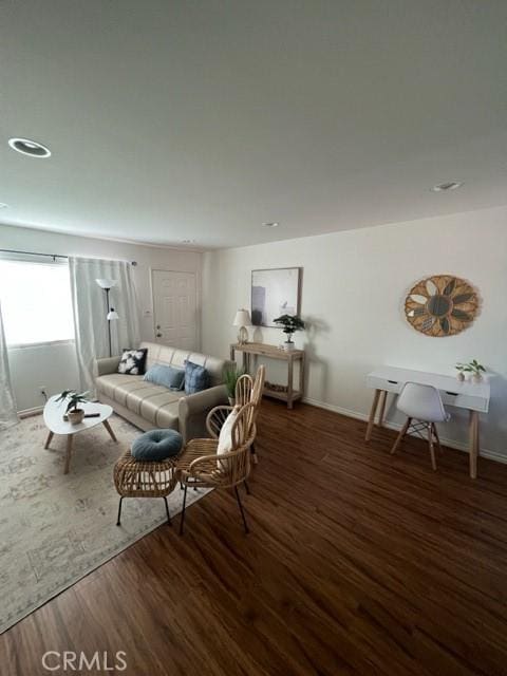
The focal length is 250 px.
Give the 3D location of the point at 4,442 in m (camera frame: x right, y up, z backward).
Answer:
(-2.67, -1.12, -2.71)

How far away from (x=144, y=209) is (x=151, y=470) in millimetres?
2307

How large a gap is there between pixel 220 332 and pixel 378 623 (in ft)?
13.9

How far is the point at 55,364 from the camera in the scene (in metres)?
3.54

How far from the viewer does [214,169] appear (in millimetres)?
1641

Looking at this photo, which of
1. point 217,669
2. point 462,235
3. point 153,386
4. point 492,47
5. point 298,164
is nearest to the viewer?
point 492,47

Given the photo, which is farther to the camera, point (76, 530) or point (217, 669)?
point (76, 530)

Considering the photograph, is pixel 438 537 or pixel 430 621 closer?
pixel 430 621

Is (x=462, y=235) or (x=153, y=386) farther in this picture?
(x=153, y=386)

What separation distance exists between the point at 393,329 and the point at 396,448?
1.32 metres

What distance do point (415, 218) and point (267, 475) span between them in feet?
9.81

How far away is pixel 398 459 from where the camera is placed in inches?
98.8

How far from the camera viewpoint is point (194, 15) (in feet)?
2.39

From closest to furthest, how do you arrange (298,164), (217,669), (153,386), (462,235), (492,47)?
(492,47) → (217,669) → (298,164) → (462,235) → (153,386)

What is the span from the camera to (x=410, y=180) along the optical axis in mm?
1765

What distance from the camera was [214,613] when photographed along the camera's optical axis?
4.20 feet

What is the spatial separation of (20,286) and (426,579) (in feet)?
15.6

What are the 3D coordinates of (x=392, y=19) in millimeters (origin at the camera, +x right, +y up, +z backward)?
(402, 923, -732)

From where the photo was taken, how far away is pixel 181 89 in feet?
3.27

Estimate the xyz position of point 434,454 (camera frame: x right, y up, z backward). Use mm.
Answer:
(1830, -1179, -2553)

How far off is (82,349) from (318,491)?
3615 millimetres

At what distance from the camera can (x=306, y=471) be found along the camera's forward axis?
233 centimetres

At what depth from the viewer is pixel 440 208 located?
236 cm
